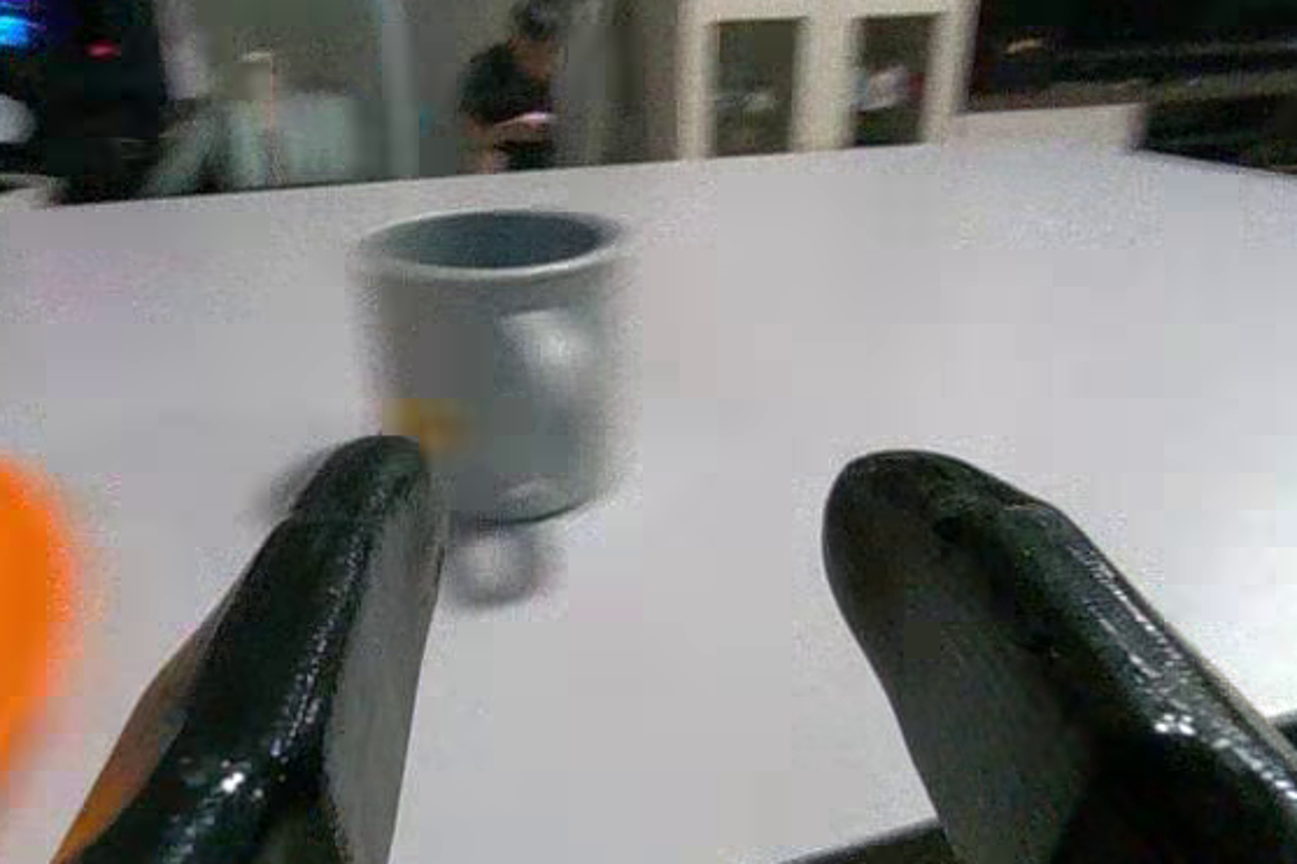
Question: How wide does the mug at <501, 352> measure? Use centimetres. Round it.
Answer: 7

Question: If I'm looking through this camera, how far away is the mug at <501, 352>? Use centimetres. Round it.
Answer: 27

